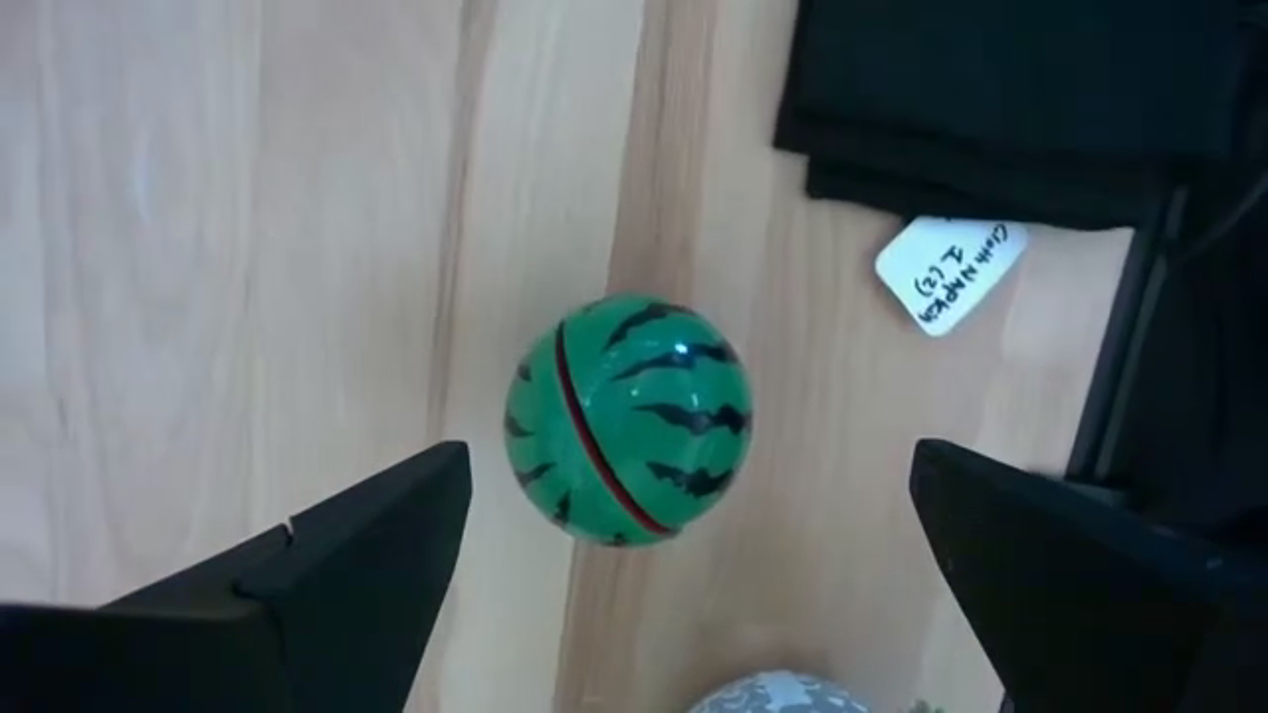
Hey, quick one: which is bigger in the real world, the white tag or the green ball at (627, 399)?
the green ball
Direction check: does moving the green ball to the white tag mean going left or right in the image?
right
Hey, in this wrist-cam shot, is the white tag down or up from the green ball?
up
If the robot picked up the green ball and carried it to the white tag, would that object end up farther from the camera or closer to it than where it started?
farther
